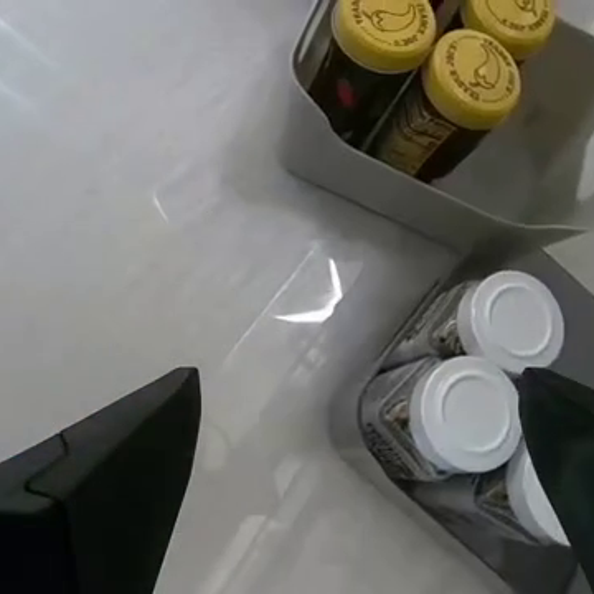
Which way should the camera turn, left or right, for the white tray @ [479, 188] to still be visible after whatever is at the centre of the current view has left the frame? Right
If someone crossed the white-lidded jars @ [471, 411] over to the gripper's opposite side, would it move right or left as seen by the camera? Left
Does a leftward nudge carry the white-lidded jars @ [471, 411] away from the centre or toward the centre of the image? Toward the centre
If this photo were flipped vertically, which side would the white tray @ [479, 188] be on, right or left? Right
